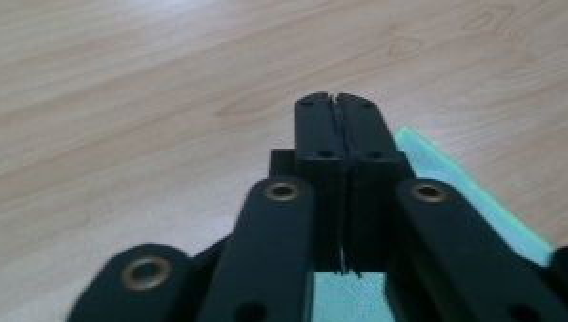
Prompt: Range to the spot at 429,157 in centimeters?
Response: 24

Prompt: what depth is the spot at 63,239 at
Use centimeters.
Response: 20

Prompt: how far away is the spot at 313,157 from the camera in this shot
Use centimeters.
Response: 9

Prompt: What's the camera-distance offset of the spot at 345,162 beyond the spot at 458,294 in centimeters?
Response: 3

Prompt: Range to the spot at 483,248 in centimeters?
Response: 6

Prompt: Estimate the distance that separates the spot at 63,239 and the spot at 313,157. Use centimeters.
Response: 16

Prompt: How far off is the spot at 281,275 from whoever took this picture in centimeters?
Response: 6

